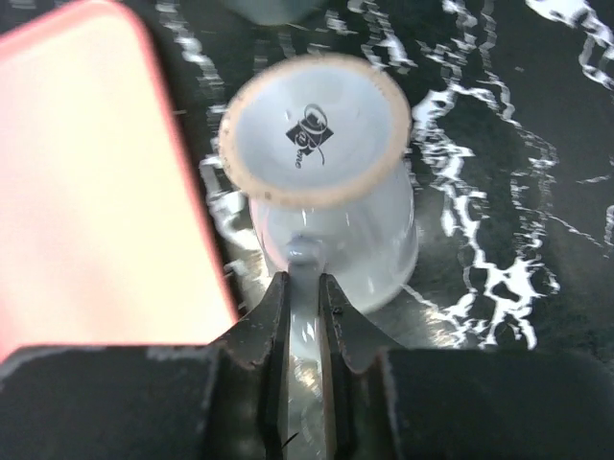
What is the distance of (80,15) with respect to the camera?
23.8cm

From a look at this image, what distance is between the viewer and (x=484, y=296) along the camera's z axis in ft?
0.752

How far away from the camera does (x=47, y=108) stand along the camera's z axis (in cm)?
26.0

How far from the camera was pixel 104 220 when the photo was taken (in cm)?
26.6

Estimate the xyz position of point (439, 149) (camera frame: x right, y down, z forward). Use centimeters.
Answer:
(7.6, -5.0, 22.0)

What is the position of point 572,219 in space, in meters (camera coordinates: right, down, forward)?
(0.150, -0.008, 0.213)

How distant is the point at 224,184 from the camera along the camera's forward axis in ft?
0.814

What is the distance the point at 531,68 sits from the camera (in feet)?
0.669

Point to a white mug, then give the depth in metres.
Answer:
(317, 145), 0.116 metres

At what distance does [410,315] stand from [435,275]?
0.101 feet

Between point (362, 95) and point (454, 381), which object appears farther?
point (362, 95)

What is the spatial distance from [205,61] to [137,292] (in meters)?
0.167

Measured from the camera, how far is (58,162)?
10.45 inches

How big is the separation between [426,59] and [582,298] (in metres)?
0.167

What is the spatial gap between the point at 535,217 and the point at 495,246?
0.028 metres

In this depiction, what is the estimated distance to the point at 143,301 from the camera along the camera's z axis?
0.890ft

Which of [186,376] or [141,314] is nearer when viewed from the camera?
[186,376]

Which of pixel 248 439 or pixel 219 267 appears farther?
pixel 219 267

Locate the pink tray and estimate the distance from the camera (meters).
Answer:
[86, 182], 0.264 meters
